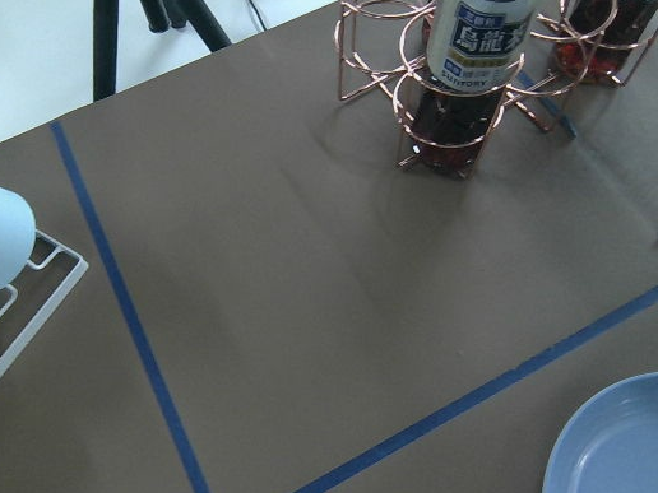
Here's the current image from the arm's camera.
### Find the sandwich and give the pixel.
I can't see the sandwich here.

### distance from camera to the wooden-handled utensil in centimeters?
There isn't a wooden-handled utensil in this view.

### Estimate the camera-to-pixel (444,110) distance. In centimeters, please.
roughly 45.5 cm

